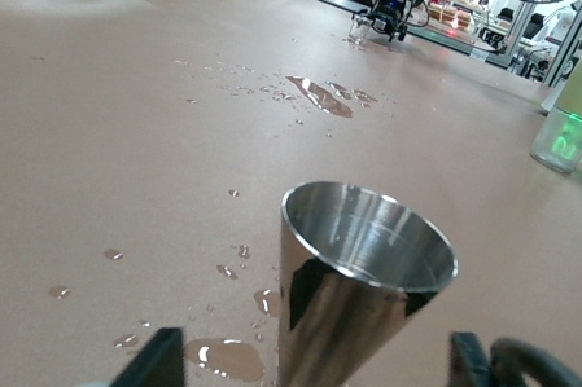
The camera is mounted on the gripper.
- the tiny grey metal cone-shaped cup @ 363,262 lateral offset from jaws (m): right 0.015
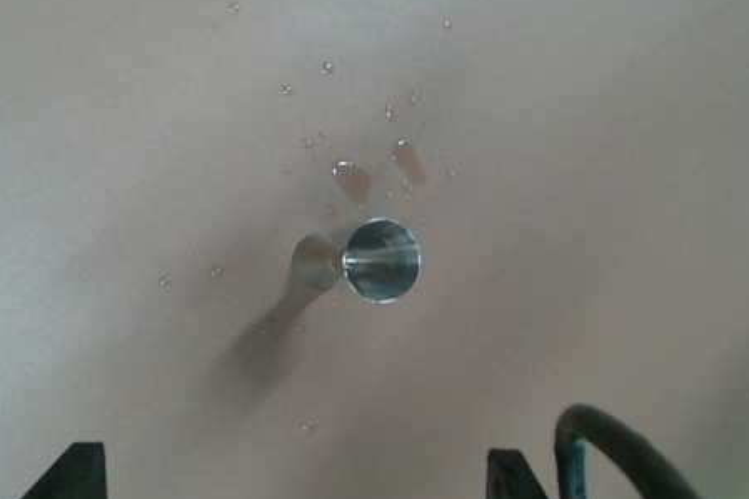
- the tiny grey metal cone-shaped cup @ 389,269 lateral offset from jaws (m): right 0.041
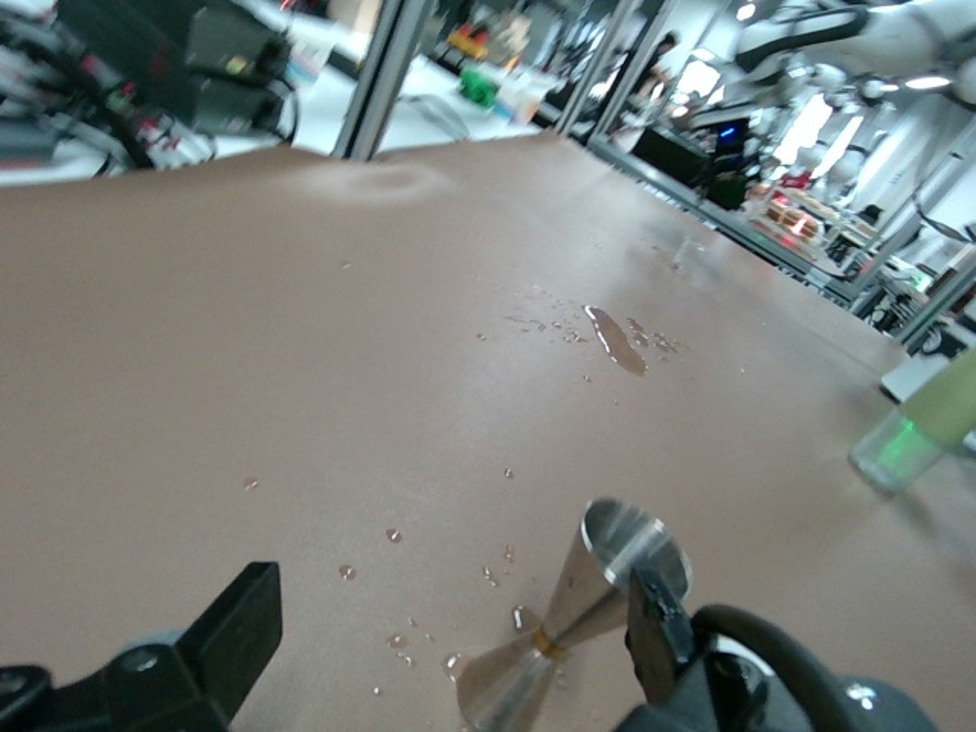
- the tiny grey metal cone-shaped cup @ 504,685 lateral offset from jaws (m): right 0.016
